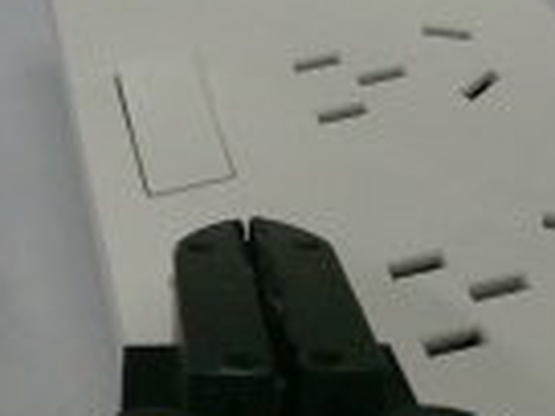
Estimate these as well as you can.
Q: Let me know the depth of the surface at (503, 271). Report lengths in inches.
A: about 4.9 inches
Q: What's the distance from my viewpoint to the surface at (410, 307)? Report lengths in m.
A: about 0.120 metres
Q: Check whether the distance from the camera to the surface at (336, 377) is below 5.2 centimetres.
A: no
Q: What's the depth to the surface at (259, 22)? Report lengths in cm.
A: about 15.8 centimetres
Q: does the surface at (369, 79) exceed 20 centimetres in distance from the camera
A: no
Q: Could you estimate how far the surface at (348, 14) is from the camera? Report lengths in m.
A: about 0.159 metres
